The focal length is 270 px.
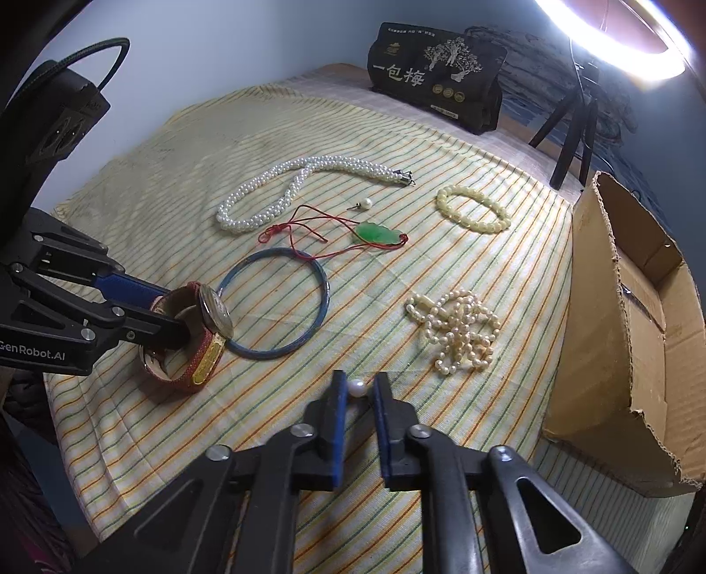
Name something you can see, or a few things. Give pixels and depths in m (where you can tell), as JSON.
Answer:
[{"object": "tripod", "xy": [574, 128]}, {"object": "small pearl earring", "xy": [356, 389], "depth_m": 0.120}, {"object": "open cardboard box", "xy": [636, 336]}, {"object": "black printed bag", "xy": [437, 75]}]

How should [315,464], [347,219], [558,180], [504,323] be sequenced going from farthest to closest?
[558,180] → [347,219] → [504,323] → [315,464]

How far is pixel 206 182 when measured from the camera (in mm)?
208

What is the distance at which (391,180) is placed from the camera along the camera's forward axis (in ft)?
0.68

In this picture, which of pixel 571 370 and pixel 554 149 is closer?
pixel 571 370

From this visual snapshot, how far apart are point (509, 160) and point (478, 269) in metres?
0.21

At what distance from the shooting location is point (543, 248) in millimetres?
179

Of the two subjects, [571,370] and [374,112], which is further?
[374,112]

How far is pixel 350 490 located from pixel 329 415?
0.04 m

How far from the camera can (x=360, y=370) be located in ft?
0.42

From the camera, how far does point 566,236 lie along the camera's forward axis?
19.0 cm

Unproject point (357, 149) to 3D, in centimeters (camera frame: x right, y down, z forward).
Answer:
(0.2, -15.8, 23.9)

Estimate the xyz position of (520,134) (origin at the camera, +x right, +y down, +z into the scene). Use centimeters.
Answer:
(28.6, -30.0, 33.5)

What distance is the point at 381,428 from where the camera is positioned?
0.275 feet

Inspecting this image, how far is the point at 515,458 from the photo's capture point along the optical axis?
62mm

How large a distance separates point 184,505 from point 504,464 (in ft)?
0.29

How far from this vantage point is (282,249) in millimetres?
165

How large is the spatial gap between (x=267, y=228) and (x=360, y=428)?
0.461 ft
